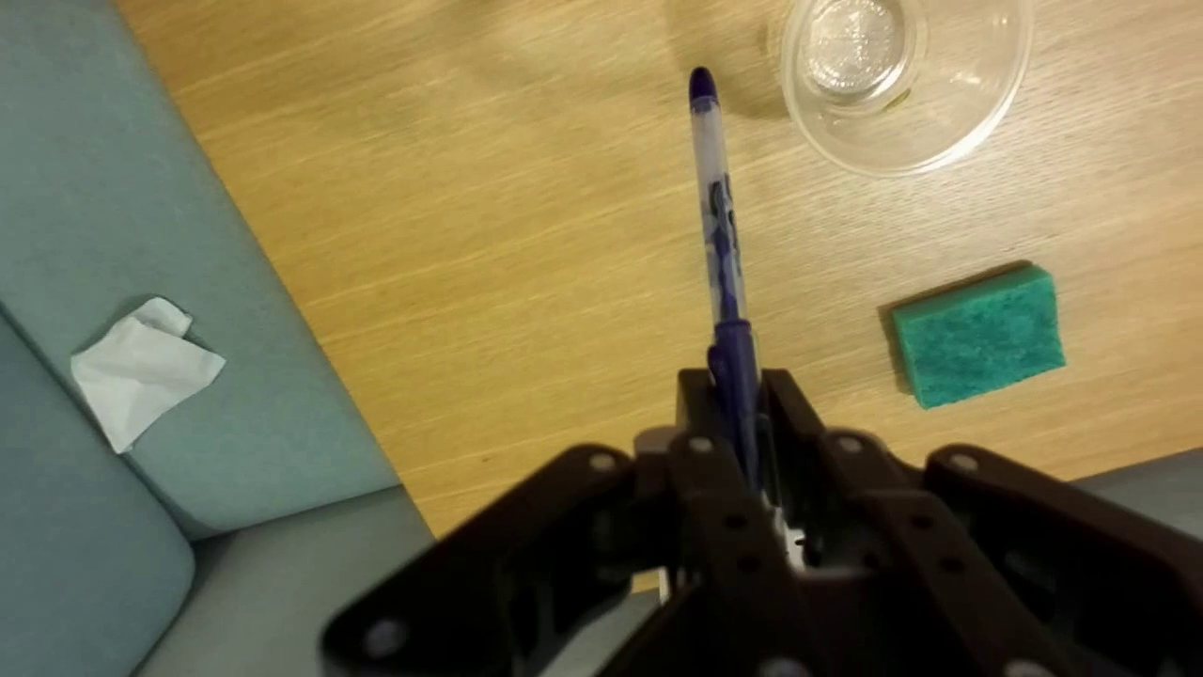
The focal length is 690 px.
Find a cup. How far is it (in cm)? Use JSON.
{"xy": [906, 85], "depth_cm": 34.0}
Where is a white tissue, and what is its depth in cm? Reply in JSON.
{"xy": [140, 370], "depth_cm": 70.4}
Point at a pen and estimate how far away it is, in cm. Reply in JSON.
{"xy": [723, 227], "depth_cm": 16.9}
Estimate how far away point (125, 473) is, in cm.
75.2
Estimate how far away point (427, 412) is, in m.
0.430
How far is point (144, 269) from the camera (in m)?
0.663
